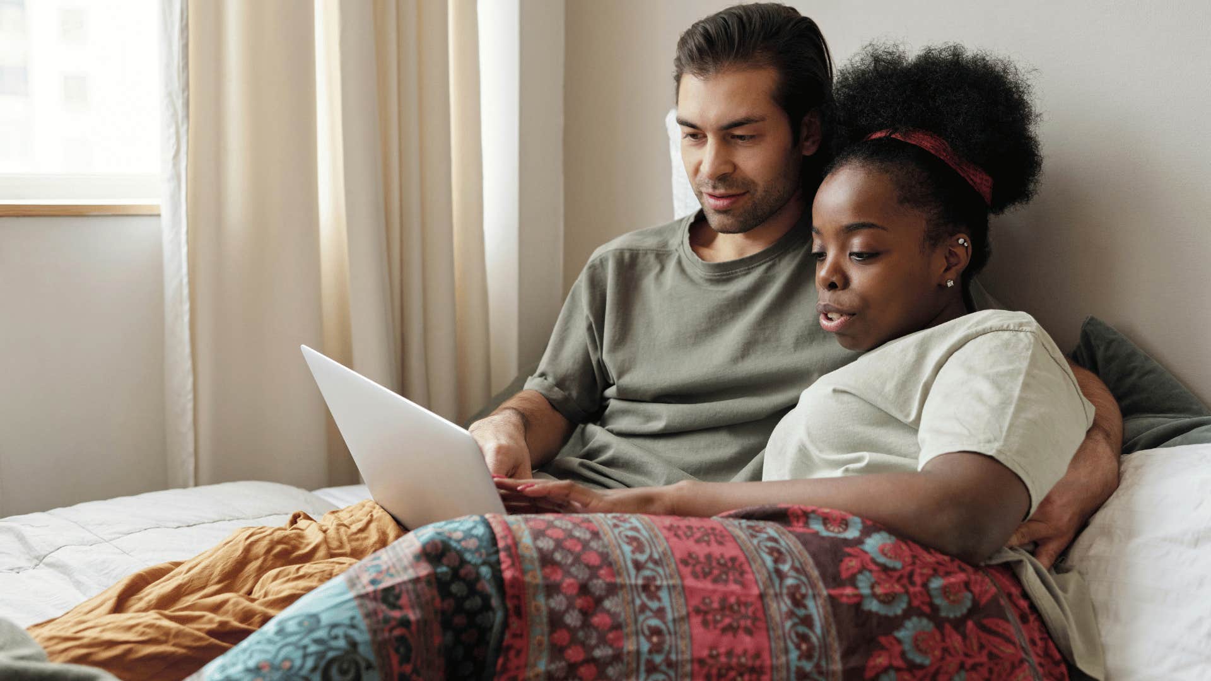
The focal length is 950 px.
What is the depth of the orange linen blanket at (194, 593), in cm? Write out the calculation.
Edge pixels: (63, 661), (376, 503)
Physical size: about 33.2 cm
Size in pixels = sqrt((376 - 63)^2 + (661 - 503)^2) = 351 px
Depth = focal length * physical size / size in pixels = 950 * 33.2 / 351 = 89.9 cm
